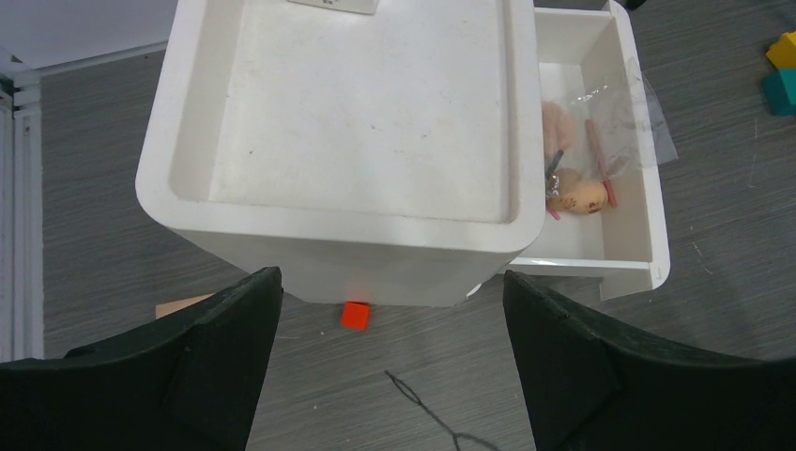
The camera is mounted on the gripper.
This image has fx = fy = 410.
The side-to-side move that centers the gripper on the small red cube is 41 millimeters to the left.
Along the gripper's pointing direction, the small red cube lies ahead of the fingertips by 119 millimeters.
